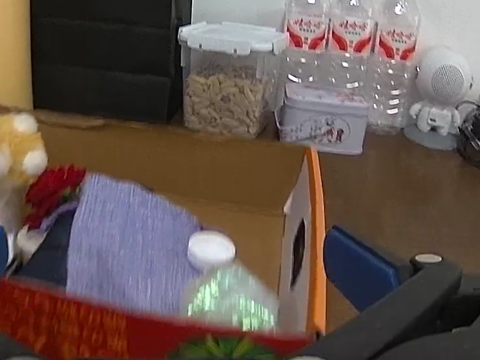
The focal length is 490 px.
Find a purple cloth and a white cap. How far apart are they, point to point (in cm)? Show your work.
Purple cloth: at (128, 236), depth ≈ 31.2 cm
White cap: at (211, 250), depth ≈ 29.7 cm
Difference across the image ≈ 5.3 cm
Depth difference = 31.2 − 29.7 = 1.5 cm
Straight-line distance = √(difference across the image² + depth difference²) = √(5.3² + 1.5²) = 5.5 cm
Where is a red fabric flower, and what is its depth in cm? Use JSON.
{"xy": [56, 187], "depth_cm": 35.4}
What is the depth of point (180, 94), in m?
0.657
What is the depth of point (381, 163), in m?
0.543
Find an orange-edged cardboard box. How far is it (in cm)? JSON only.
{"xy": [311, 196], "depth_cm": 32.2}
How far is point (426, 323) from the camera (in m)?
0.071
